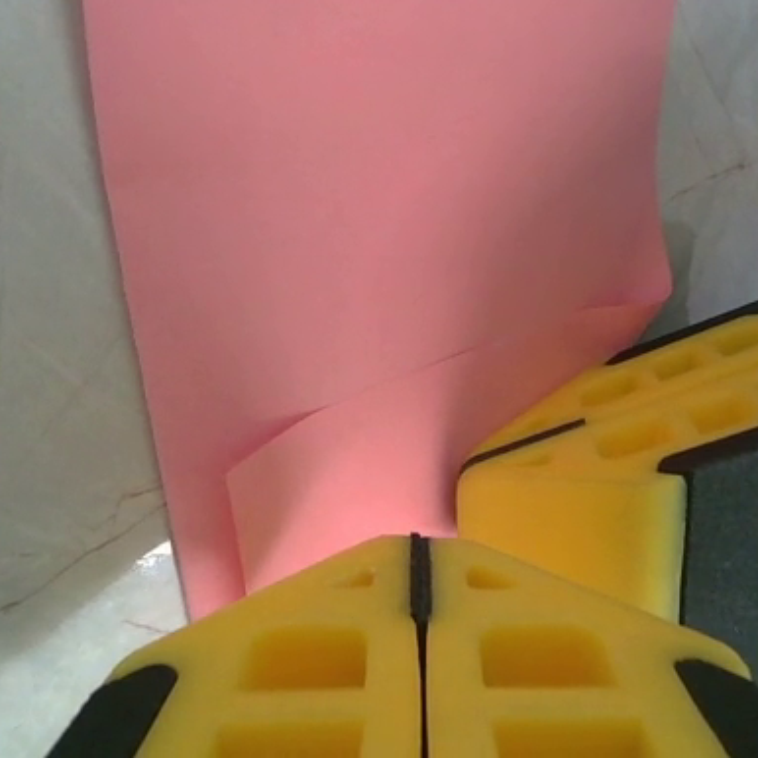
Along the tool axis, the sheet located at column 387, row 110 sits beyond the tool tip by 0.040 metres.
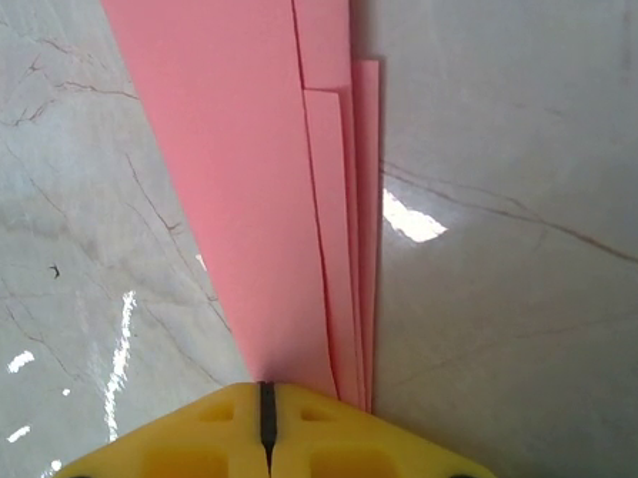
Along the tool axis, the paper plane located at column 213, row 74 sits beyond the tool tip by 0.012 metres.
